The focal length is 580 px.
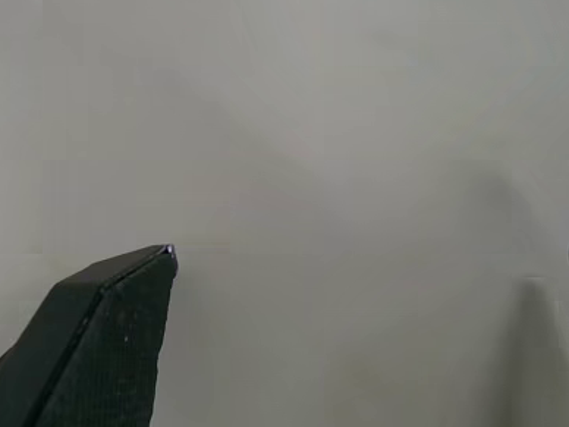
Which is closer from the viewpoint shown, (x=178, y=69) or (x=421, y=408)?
(x=421, y=408)

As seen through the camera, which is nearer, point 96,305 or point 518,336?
point 96,305

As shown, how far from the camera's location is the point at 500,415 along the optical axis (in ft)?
0.307

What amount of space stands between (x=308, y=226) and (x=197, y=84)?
37 mm

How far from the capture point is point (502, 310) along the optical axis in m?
0.100

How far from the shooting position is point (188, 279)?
0.326 feet

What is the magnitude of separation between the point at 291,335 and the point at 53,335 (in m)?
0.040

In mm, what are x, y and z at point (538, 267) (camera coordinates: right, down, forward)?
(47, 10, 104)

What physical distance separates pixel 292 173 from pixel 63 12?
2.31 inches

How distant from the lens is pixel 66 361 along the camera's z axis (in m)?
0.065

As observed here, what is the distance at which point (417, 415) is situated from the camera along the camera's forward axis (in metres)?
0.092

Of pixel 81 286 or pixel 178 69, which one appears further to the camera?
pixel 178 69

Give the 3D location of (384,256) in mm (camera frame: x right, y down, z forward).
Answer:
(18, 8, 104)

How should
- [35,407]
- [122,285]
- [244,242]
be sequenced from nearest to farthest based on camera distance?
[35,407], [122,285], [244,242]

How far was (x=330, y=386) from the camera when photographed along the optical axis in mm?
92

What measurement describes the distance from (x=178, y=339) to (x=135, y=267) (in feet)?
0.046

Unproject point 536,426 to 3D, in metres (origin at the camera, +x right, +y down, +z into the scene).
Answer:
(0.041, 0.035, 0.092)

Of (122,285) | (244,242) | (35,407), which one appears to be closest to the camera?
(35,407)

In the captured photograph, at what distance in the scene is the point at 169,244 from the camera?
0.331 feet

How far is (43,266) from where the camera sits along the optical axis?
9.7 cm

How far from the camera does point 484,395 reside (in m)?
0.095
